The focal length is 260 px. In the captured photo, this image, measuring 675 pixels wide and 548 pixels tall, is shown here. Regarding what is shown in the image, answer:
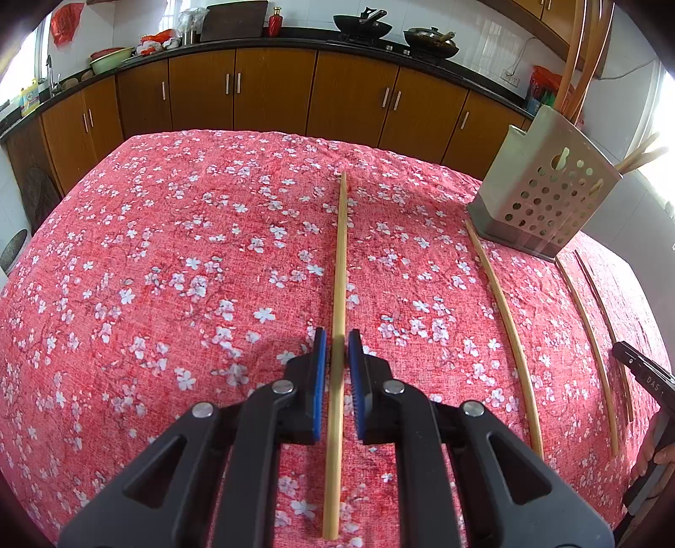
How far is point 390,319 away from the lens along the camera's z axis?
0.145 m

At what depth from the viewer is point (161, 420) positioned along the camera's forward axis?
0.282 feet

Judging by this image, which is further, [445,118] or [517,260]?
[445,118]

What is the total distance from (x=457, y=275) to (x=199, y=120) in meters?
1.407

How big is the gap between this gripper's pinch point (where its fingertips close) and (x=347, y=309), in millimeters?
22

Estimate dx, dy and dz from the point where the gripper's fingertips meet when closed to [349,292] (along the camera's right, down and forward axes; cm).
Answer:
(0.8, -2.5, 2.2)

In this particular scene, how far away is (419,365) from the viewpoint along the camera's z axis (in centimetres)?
13.0

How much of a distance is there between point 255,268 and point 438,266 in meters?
0.127

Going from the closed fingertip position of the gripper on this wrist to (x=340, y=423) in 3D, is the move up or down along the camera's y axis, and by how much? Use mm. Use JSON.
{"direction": "down", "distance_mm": 31}

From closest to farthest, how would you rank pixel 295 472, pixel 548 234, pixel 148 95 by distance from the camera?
pixel 295 472 < pixel 548 234 < pixel 148 95

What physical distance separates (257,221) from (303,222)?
0.109 feet

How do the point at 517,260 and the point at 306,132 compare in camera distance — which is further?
the point at 306,132

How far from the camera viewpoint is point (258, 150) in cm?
24.4

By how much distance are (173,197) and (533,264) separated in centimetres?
35.0

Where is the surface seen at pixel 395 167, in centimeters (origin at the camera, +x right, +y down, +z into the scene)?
(6.7, -12.2, 27.0)

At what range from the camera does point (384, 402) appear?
0.243 feet

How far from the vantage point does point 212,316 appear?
0.413ft

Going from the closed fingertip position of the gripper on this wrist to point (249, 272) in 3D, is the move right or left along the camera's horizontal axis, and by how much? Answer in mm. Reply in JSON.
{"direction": "left", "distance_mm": 51}

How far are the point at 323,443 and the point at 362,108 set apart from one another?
1299mm

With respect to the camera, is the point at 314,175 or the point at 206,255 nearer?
the point at 206,255

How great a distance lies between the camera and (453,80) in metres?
0.890

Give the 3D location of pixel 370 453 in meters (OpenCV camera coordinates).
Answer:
(0.015, 0.081, 0.097)

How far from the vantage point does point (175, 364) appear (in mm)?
105

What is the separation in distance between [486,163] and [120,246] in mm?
1647

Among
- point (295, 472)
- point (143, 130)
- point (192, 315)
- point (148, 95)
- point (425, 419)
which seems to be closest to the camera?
point (425, 419)

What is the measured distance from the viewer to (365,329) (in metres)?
0.138

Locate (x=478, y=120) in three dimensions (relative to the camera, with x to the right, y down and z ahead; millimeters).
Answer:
(749, -819, 1042)
